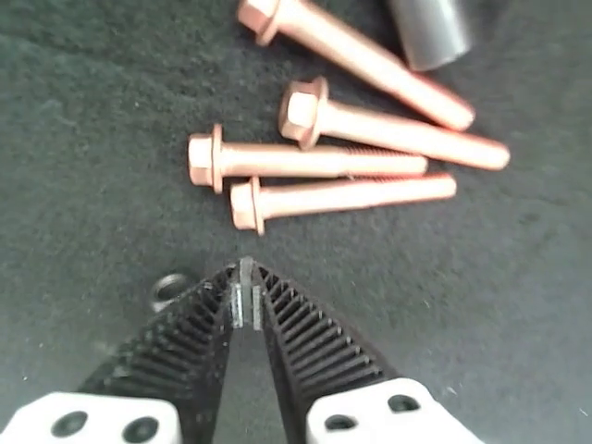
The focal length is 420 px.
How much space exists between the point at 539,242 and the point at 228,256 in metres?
0.117

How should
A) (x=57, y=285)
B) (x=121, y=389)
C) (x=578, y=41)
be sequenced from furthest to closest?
(x=57, y=285)
(x=578, y=41)
(x=121, y=389)

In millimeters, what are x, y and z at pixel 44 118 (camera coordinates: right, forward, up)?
(-82, 142, 32)

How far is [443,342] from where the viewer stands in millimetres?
180

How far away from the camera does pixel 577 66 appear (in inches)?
4.97

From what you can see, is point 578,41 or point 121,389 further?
point 578,41

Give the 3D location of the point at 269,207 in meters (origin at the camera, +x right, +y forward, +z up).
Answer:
(-0.006, 0.145, 0.003)

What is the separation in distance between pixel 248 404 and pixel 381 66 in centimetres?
16.4

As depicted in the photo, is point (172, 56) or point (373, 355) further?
point (172, 56)

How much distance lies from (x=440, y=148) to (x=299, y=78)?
51 mm

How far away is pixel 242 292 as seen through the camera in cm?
12.5

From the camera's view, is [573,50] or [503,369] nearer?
[573,50]

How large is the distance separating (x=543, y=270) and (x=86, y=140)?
0.174 metres

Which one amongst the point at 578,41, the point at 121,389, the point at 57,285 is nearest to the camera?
the point at 121,389

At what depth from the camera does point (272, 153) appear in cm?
13.8

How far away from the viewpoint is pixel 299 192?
14.7cm

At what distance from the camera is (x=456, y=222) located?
15.4cm

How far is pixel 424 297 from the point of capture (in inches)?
6.68

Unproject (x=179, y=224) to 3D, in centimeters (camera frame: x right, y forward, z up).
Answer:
(-4.1, 15.9, -0.4)

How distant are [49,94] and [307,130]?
0.086 m

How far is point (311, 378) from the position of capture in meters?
0.088

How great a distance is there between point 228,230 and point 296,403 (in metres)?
0.087

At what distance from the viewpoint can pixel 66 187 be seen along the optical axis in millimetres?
154
